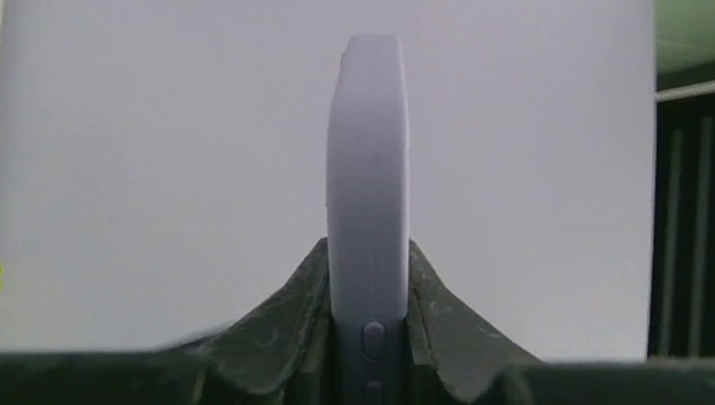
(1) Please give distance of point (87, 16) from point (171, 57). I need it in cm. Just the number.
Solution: 11.2
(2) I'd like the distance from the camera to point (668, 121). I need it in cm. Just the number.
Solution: 241.4
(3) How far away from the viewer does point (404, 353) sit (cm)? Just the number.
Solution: 9.4
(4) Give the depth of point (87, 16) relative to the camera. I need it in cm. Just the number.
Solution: 77.1
